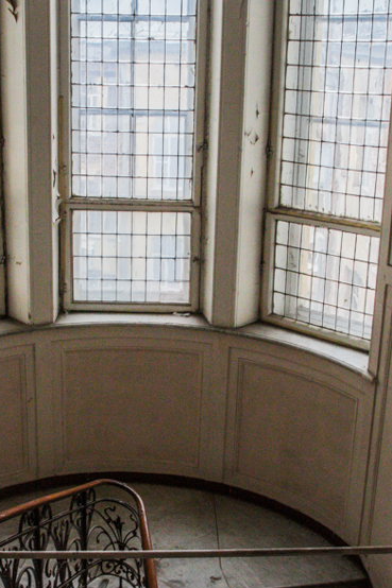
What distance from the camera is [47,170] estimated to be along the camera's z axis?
6.05m

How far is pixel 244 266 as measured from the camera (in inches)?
252

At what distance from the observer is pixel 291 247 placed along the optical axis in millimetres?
6415

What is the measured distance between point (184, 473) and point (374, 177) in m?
2.66

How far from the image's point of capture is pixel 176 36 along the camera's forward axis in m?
6.19

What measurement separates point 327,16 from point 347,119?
69 centimetres

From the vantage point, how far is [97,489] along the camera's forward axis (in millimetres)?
6476

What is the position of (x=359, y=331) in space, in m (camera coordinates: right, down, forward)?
(1.10, 0.26, 6.06)

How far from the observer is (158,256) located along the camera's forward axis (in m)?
6.65

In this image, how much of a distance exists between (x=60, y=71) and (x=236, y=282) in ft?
6.42

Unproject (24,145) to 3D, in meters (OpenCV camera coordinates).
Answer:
(-1.18, -1.02, 5.96)

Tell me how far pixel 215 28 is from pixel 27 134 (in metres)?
1.48

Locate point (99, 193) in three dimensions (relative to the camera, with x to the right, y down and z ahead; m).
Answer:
(-0.72, -0.75, 6.49)

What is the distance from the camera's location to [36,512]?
4445 millimetres

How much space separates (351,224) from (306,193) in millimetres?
465

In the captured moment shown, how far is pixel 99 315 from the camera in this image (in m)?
6.60

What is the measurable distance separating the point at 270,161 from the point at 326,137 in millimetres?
496

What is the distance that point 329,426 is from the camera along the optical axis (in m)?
6.03
